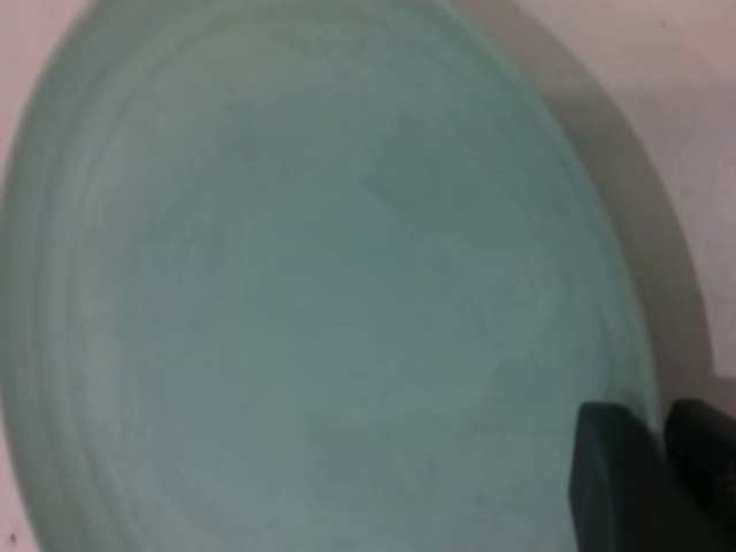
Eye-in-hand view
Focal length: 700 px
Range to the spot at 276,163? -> It's roughly 0.170 meters from the lens.
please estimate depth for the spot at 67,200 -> Maybe 0.220 meters.
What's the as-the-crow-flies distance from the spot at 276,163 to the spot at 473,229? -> It's about 0.054 meters.
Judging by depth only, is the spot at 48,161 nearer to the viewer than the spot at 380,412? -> no
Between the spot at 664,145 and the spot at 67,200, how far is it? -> Approximately 0.174 meters.
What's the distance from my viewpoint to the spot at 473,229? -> Depth: 0.144 meters.
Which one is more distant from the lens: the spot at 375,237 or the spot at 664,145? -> It would be the spot at 375,237.
